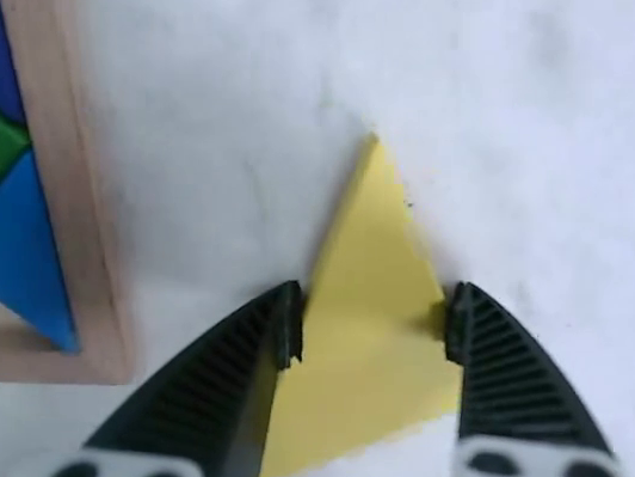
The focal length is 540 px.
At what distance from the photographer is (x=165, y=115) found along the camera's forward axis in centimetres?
10.7

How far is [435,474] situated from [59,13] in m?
0.14

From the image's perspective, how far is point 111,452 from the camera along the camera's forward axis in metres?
0.08

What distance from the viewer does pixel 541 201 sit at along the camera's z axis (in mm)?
108

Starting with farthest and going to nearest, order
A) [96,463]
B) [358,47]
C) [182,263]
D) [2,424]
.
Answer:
[2,424] → [182,263] → [358,47] → [96,463]

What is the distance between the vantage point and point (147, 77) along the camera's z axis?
10.4 centimetres

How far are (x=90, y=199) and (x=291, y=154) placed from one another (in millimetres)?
40

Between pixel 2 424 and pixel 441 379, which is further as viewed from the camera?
pixel 2 424

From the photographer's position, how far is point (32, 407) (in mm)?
147

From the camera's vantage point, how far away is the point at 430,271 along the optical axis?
0.372 feet

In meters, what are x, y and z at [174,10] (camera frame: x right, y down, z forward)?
(-0.026, -0.041, 0.097)

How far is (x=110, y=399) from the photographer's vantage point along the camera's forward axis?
0.472ft

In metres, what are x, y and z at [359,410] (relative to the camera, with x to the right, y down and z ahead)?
(0.010, 0.041, 0.131)

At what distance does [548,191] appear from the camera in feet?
0.35

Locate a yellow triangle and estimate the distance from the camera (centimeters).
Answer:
(370,329), 12.0 centimeters

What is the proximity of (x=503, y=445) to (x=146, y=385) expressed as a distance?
2.30 inches

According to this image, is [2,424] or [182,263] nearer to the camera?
[182,263]

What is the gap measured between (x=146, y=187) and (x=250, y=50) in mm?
36
